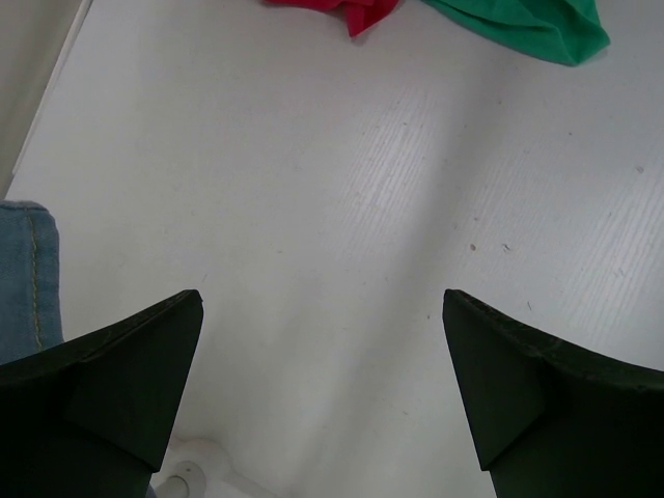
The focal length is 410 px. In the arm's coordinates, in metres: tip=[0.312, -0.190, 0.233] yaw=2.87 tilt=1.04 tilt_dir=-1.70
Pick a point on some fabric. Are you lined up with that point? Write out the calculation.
Fabric: at (561, 31)
Where the gripper would land if lowered vertically: (387, 303)
Gap right in the picture ≈ 0.154 m
Gap up in the picture ≈ 0.227 m
Picture right, in the arm's axes = (cos(yaw), sin(yaw)) = (cos(2.87), sin(2.87)) = (-0.963, 0.268)
Picture up, in the arm's axes = (-sin(yaw), cos(yaw)) = (-0.268, -0.963)
Move = gap right × picture right + gap up × picture up = 0.154 × (-0.963, 0.268) + 0.227 × (-0.268, -0.963) = (-0.209, -0.177) m
New position = tip + move = (0.312, -0.190) + (-0.209, -0.177) = (0.103, -0.367) m
Length of the move = √((-0.209)² + (-0.177)²) = 0.274 m
Lined up (within 0.02 m)? 0.274 ≥ 0.02, so no
